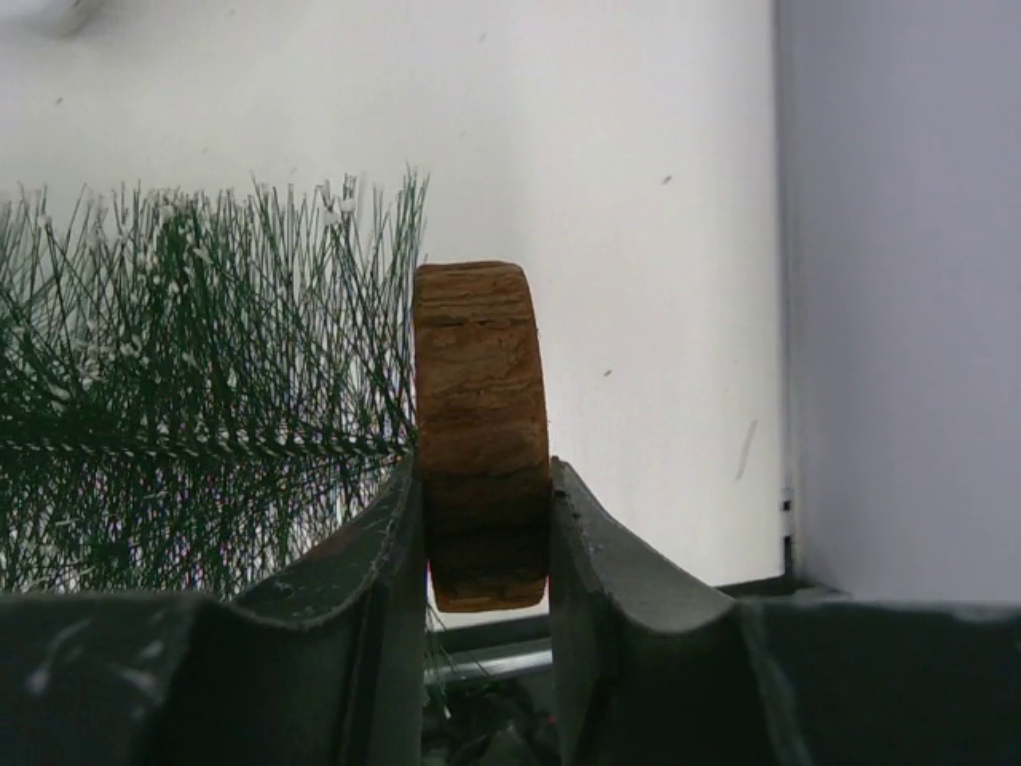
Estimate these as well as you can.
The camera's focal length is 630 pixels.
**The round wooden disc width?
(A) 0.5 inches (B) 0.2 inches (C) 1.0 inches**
C

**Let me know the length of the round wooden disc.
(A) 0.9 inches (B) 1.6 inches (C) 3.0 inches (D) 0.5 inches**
C

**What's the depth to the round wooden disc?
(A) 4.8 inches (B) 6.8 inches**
A

